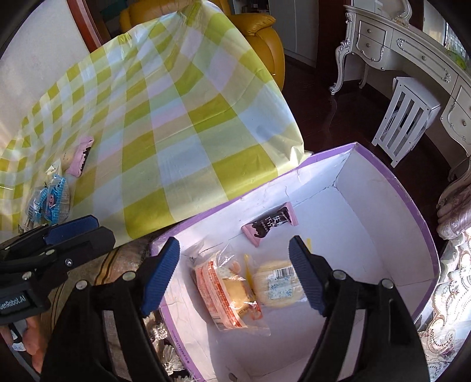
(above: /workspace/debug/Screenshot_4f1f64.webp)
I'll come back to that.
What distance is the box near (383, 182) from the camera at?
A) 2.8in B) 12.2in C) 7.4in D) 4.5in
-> C)
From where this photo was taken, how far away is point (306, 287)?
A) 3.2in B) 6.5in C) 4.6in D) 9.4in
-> A)
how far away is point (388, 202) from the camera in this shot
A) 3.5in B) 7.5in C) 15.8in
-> B)
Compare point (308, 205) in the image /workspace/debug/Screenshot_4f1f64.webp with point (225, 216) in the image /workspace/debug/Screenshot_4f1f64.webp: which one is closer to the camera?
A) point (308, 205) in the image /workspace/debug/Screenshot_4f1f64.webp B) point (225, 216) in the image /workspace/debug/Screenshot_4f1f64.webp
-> B)
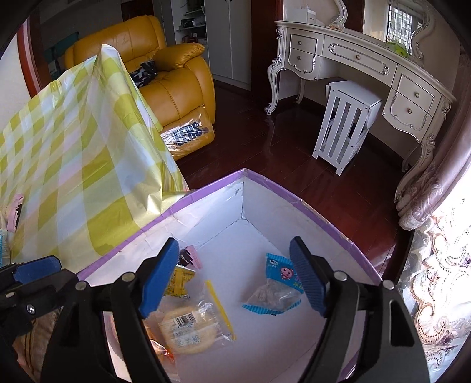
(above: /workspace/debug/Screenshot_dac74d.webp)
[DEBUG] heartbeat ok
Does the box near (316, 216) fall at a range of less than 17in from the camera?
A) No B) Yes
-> B)
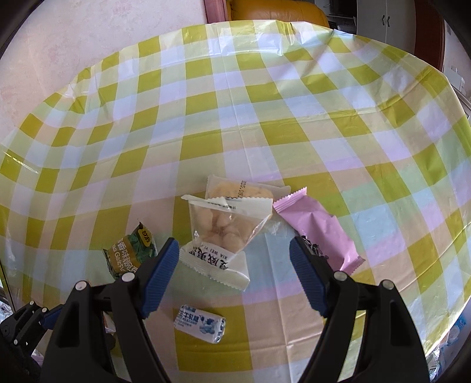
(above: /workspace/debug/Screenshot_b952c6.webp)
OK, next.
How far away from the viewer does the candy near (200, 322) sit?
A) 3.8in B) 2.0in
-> A)
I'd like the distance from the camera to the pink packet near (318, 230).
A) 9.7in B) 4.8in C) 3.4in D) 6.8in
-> B)
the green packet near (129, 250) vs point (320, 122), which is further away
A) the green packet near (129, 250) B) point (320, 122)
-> B)
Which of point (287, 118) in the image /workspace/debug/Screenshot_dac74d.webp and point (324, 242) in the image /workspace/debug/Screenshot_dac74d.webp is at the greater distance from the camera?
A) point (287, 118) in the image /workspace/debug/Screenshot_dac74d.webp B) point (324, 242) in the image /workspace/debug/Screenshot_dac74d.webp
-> A)
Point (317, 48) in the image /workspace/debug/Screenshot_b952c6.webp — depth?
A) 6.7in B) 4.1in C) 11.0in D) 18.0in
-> C)
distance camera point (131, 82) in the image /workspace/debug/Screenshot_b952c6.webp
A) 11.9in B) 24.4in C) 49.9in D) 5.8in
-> A)
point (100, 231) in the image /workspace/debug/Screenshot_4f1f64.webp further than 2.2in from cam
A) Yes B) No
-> A)
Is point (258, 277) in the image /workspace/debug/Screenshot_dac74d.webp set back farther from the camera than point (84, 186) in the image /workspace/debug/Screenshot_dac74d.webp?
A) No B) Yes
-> B)
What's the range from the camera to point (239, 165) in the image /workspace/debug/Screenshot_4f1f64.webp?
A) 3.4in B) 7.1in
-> B)
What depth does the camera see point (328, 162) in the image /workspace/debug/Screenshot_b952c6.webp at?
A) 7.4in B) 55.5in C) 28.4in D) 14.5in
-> A)
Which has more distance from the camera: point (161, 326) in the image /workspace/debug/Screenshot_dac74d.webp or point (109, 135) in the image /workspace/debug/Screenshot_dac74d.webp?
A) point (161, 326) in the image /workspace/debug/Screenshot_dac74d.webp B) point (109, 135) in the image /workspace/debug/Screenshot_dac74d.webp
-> B)
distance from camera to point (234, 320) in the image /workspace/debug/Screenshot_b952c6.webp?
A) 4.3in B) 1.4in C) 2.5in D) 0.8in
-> A)
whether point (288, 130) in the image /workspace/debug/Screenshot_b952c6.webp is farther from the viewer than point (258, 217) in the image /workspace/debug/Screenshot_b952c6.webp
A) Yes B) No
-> A)
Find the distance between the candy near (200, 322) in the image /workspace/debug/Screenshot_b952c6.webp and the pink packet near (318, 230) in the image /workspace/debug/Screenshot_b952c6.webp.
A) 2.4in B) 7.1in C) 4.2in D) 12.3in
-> C)
